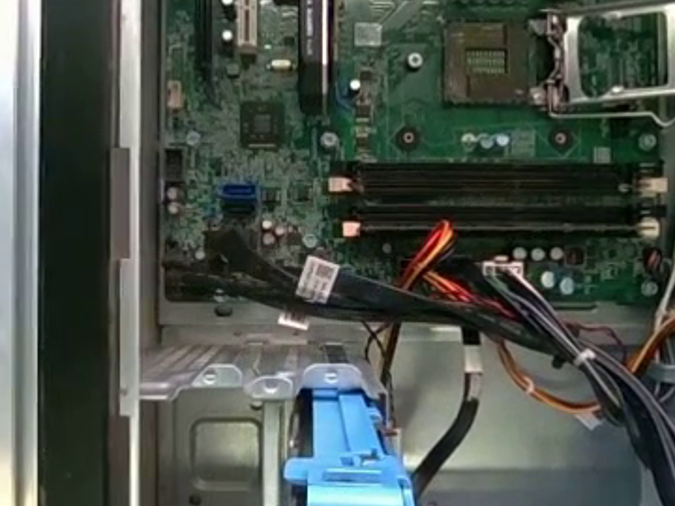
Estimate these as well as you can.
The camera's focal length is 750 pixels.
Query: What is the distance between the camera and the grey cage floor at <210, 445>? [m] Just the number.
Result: 0.372
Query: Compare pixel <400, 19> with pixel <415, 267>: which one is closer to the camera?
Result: pixel <415, 267>
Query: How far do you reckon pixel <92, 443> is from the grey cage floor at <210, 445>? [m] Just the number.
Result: 0.177
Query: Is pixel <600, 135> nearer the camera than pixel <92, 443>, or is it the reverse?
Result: pixel <92, 443>
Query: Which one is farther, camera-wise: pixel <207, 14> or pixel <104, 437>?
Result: pixel <207, 14>
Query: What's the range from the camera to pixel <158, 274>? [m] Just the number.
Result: 0.358
